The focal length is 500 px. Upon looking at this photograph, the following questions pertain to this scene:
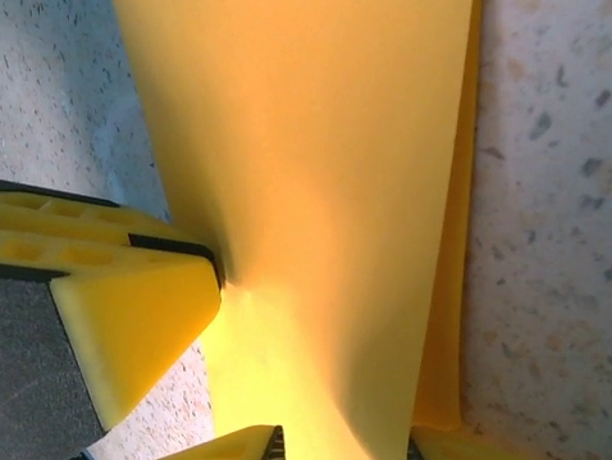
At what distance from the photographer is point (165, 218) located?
15.3cm

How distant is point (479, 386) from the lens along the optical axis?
0.08m

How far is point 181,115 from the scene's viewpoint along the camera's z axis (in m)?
0.13

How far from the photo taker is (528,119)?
6.3 centimetres

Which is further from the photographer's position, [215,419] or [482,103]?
[215,419]

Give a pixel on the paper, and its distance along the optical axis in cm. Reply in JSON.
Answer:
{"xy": [319, 144], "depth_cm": 9.1}

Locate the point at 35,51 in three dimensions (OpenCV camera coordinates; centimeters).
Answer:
(-10.1, -6.6, 19.6)

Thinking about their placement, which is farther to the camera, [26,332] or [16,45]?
[16,45]

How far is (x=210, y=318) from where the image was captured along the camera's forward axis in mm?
126

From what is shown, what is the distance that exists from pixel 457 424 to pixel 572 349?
0.03 meters

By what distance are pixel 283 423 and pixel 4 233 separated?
81 mm

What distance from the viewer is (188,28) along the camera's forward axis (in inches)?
4.41

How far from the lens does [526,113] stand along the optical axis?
6.3 centimetres

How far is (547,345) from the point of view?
69 millimetres

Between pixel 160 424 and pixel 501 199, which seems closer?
pixel 501 199

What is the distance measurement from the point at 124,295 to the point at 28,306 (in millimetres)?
17

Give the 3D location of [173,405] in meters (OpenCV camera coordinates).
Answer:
(-0.054, 0.072, 0.204)
